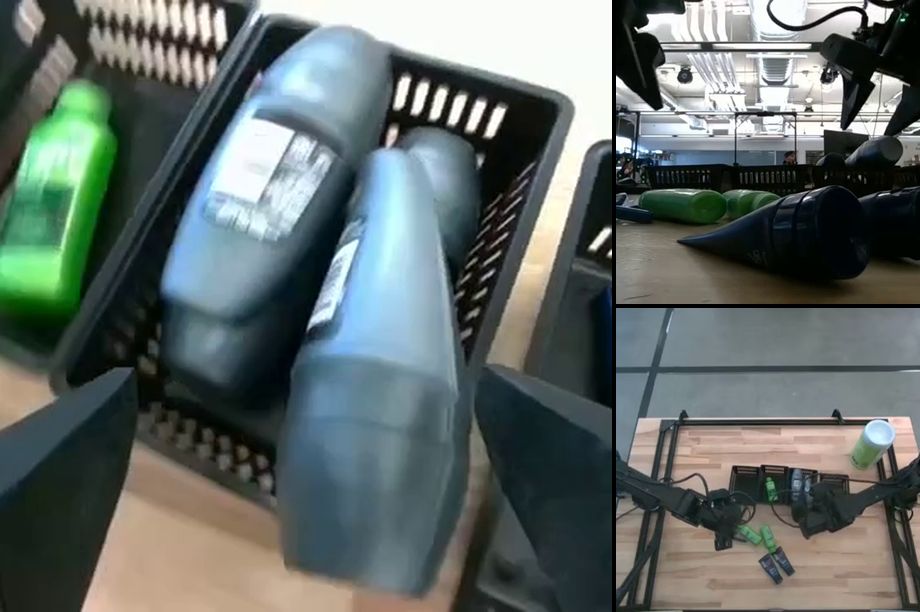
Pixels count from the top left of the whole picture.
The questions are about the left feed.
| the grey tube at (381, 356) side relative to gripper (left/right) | Right. |
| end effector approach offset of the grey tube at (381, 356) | 1.4 cm. |
